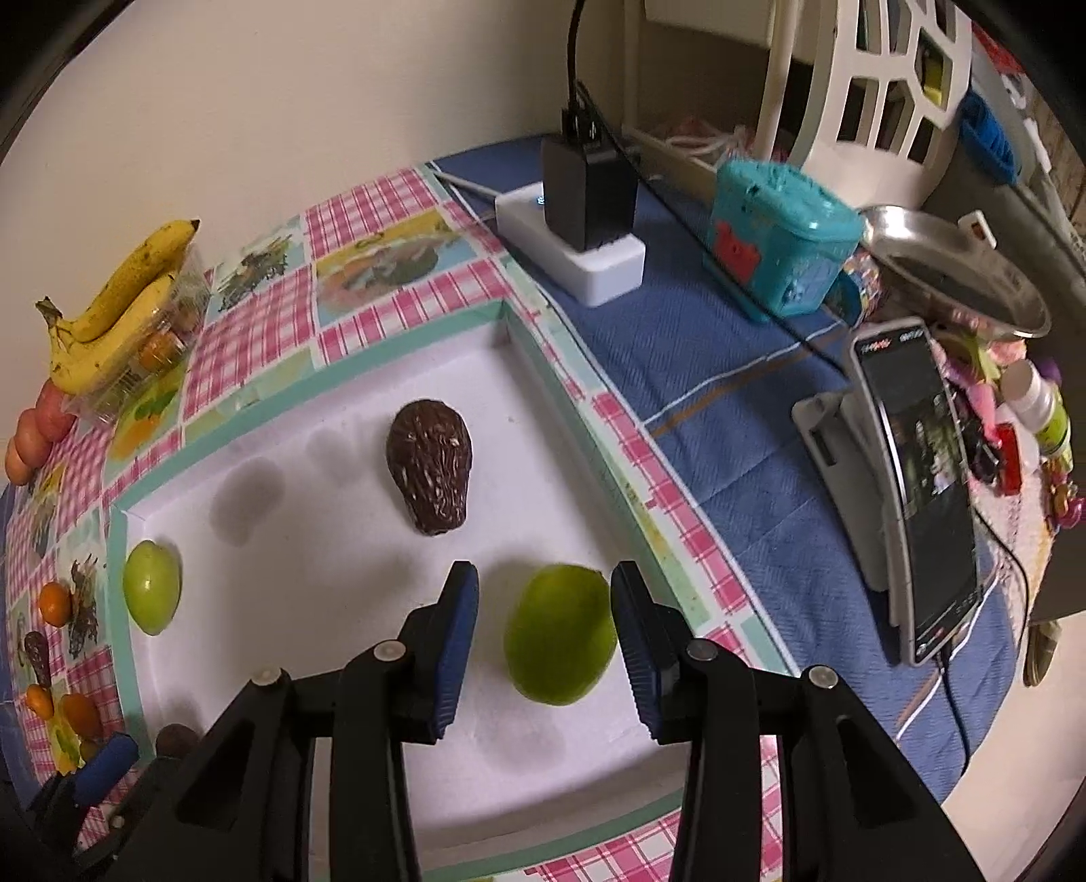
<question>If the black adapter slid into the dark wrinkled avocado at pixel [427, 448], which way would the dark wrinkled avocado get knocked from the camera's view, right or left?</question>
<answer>Left</answer>
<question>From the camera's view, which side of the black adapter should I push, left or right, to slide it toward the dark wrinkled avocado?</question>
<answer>Right</answer>
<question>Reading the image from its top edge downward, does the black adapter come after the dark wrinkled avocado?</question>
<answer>No</answer>
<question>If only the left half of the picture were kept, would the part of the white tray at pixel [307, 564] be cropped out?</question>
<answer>No</answer>
